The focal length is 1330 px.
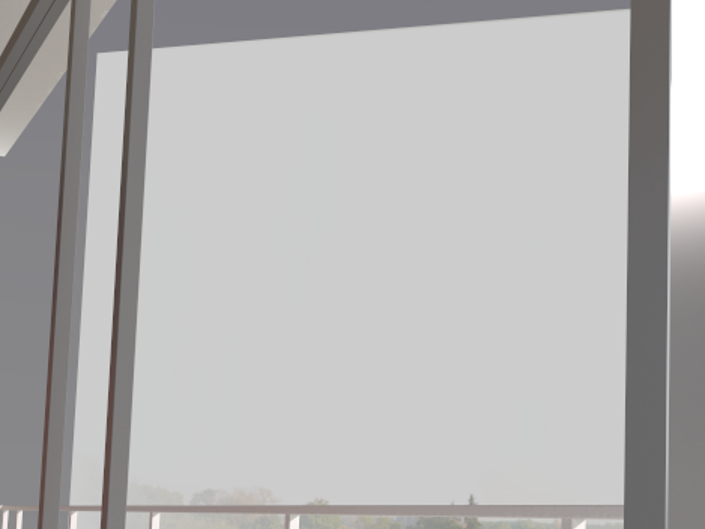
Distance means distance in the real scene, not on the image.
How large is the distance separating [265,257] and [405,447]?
448 centimetres

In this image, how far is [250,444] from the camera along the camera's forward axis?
24.4 meters

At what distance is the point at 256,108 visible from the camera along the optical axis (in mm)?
25764

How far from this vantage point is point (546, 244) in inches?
937

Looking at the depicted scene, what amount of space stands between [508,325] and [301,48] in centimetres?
670

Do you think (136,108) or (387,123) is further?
(387,123)

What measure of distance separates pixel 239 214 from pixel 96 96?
13.3 feet

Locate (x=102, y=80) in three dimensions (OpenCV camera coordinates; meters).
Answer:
(-5.00, -3.69, 26.77)

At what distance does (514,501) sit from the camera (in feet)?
75.5

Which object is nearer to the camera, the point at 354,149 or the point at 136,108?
the point at 136,108

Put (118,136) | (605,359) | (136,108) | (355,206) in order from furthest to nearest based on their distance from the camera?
(118,136) → (355,206) → (605,359) → (136,108)

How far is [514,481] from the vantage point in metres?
23.1

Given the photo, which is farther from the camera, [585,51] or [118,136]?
[118,136]

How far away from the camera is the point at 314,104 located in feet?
83.6

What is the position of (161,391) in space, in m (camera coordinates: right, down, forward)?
(-3.63, 2.41, 25.09)

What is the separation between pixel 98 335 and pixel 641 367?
25.3 metres

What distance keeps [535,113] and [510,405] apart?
5.22m

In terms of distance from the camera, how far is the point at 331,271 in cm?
2472

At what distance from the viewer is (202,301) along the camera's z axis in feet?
82.8

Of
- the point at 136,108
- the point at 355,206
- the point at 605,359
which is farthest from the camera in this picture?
the point at 355,206

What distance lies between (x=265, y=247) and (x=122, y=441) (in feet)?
74.4

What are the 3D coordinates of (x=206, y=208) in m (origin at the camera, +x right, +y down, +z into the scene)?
(-2.80, -1.08, 25.62)

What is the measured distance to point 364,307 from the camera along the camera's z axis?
2441 centimetres
